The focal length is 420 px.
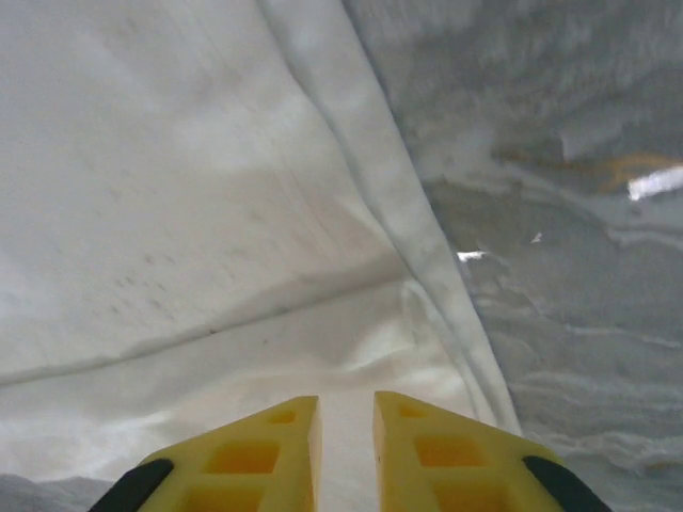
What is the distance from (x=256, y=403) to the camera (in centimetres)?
18.0

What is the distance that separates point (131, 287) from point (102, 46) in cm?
9.0

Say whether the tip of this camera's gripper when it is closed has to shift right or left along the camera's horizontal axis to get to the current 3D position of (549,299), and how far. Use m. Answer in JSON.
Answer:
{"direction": "right", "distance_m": 0.050}

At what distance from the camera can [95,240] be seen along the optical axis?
151 millimetres

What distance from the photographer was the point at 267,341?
0.151 metres

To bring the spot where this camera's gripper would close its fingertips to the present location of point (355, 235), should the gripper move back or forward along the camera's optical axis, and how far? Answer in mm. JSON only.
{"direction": "forward", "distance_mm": 18}

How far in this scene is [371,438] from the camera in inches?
6.61

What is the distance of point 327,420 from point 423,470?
0.117 meters

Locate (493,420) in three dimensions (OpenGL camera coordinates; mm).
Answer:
(50, -54, -137)

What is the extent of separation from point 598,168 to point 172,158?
105 millimetres

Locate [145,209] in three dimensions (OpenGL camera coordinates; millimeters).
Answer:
(-63, 15, -132)

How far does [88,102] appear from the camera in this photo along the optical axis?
11.5 centimetres

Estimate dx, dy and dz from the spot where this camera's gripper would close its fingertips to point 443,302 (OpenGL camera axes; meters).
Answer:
(0.027, 0.023, -0.022)

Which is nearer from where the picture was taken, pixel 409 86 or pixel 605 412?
pixel 409 86

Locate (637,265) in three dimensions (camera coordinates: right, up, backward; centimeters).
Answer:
(6.5, -0.2, -9.1)

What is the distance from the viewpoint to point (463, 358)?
125 mm

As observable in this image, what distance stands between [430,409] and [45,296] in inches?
7.36

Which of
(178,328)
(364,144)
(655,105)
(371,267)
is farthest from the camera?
(178,328)

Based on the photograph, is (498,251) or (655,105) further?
(498,251)

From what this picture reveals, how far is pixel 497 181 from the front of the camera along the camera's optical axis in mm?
90

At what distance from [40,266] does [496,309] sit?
180 mm

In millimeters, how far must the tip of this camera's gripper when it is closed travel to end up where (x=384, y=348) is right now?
41

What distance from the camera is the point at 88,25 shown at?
100 millimetres

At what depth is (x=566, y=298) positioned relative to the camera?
102 millimetres

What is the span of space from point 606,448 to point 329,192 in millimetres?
116

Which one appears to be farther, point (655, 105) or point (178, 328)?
point (178, 328)

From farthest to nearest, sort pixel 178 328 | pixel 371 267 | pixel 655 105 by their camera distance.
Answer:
pixel 178 328 → pixel 371 267 → pixel 655 105
